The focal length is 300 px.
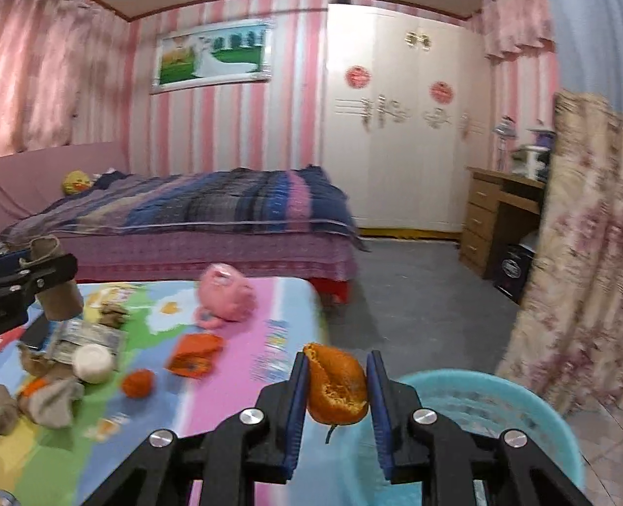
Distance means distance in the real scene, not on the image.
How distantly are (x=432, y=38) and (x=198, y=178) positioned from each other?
2385mm

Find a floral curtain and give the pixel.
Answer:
[606,253]

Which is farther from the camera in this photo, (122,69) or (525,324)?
(122,69)

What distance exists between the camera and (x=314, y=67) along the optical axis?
2711mm

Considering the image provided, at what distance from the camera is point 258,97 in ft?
9.19

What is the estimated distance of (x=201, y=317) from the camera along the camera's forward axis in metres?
0.45

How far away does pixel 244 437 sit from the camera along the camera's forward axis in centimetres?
6.6

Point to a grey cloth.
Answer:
(55,398)

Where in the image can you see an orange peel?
(338, 391)

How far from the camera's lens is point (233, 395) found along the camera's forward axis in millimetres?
308

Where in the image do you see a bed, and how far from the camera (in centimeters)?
(191, 229), 117.5 centimeters

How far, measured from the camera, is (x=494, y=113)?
7.548ft

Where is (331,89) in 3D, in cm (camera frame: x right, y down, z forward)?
(14.3, -136.3, 225.6)

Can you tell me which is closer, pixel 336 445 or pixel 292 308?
pixel 336 445

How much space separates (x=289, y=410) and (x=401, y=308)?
4.919ft

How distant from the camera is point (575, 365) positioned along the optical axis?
0.56m

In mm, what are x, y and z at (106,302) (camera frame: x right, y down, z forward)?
(-399, 85, 482)

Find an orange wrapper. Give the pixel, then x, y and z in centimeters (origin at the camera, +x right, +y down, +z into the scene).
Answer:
[195, 351], at (-14.5, 11.8, 34.1)

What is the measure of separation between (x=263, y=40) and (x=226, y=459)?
11.267ft

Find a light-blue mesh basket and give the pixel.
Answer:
(497, 415)

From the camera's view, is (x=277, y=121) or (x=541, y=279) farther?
(x=277, y=121)

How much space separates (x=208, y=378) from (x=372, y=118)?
246.9 cm

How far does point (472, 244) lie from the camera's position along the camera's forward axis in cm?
198.0
